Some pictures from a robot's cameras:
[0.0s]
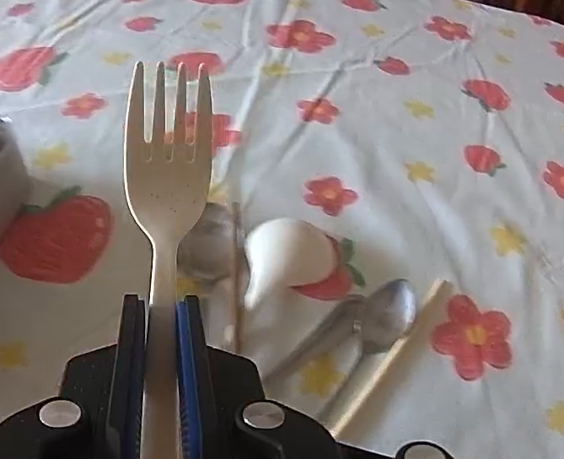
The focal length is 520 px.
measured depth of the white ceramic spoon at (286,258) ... 29.4 centimeters
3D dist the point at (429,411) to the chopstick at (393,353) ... 3.9 centimeters
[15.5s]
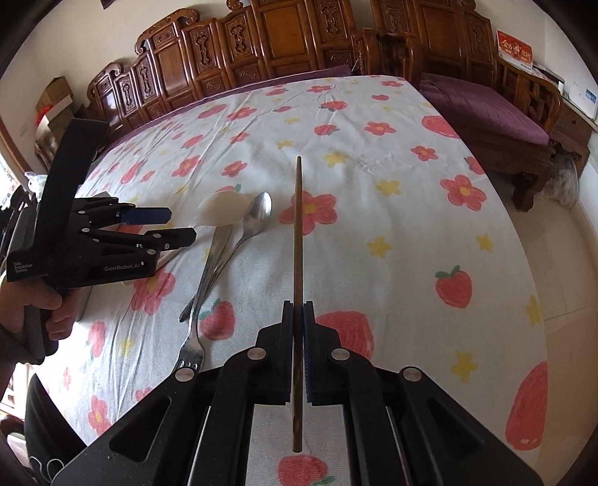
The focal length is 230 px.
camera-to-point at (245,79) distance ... 95.7 centimeters
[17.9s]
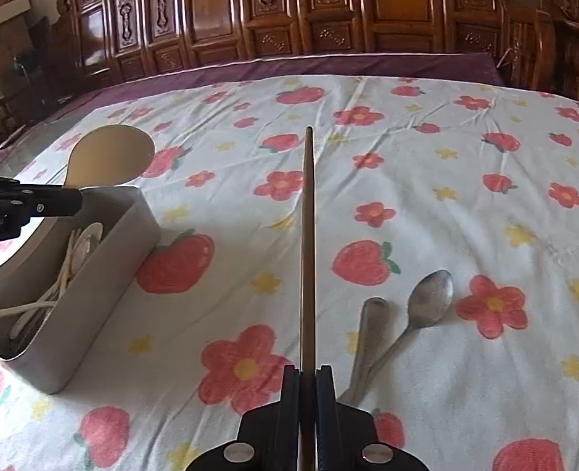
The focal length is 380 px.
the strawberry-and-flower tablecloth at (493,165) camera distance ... 36.9 centimeters
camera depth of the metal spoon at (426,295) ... 24.8 centimeters
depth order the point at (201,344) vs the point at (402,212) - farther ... The point at (402,212)
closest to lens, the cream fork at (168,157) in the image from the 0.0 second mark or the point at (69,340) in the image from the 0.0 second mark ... The cream fork at (168,157) in the image from the 0.0 second mark
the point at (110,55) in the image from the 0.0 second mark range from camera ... 45.7 centimeters
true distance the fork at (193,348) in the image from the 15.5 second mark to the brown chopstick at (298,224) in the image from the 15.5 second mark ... 13.0 centimeters
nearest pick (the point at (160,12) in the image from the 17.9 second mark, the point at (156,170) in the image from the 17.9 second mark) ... The point at (156,170) in the image from the 17.9 second mark
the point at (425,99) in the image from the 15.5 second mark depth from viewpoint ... 33.0 centimeters
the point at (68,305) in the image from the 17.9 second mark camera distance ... 25.8 centimeters
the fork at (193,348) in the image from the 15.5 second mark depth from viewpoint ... 16.3 centimeters
